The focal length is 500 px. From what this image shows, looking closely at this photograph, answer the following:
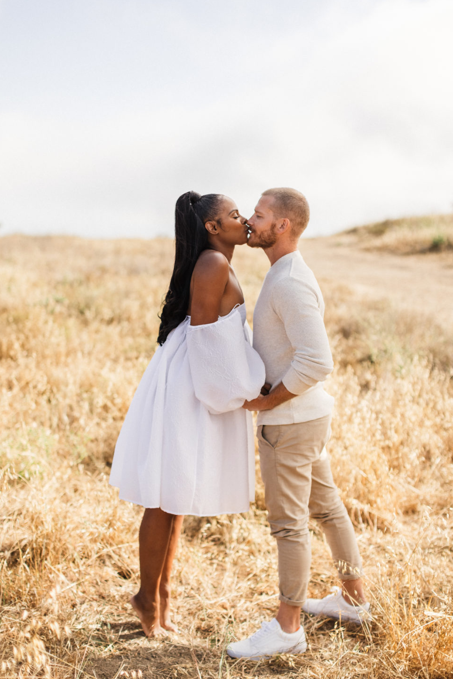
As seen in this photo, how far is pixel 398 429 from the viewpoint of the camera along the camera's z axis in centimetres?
398

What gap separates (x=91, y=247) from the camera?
53.7 ft

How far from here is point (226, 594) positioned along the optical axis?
2.76 m

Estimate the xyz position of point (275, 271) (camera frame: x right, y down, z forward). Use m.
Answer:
(0.21, -0.29, 2.16)

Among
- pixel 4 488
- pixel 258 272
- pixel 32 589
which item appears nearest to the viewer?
pixel 32 589

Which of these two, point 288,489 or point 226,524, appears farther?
point 226,524

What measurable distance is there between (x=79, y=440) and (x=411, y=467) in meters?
2.57

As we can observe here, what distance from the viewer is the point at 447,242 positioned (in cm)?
1420

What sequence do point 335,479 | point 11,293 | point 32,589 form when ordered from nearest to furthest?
point 32,589
point 335,479
point 11,293

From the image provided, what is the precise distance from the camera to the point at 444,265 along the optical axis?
12.6m

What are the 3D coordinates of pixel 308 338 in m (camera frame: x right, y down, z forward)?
(0.33, -0.01, 2.04)

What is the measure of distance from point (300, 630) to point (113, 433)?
234 centimetres

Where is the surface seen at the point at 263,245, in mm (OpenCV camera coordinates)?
(162, -415, 2211)

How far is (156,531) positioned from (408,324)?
548 cm

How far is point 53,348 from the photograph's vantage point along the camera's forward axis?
5.57m

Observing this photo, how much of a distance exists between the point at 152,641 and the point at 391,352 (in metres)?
4.15

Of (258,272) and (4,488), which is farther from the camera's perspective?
(258,272)

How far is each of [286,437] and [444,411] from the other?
2597 millimetres

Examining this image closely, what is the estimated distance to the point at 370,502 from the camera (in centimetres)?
344

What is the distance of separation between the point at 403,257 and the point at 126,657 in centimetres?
1427

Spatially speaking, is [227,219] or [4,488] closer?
[227,219]

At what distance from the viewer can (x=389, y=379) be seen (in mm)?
4913

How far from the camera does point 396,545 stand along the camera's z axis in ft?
9.91
